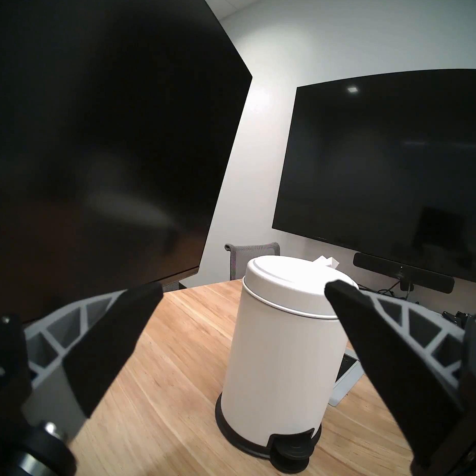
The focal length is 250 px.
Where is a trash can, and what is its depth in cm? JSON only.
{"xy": [289, 341], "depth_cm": 29.3}
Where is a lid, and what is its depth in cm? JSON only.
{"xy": [291, 283], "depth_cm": 30.0}
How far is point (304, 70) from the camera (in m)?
1.66
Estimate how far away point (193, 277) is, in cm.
240.3
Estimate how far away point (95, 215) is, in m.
0.21
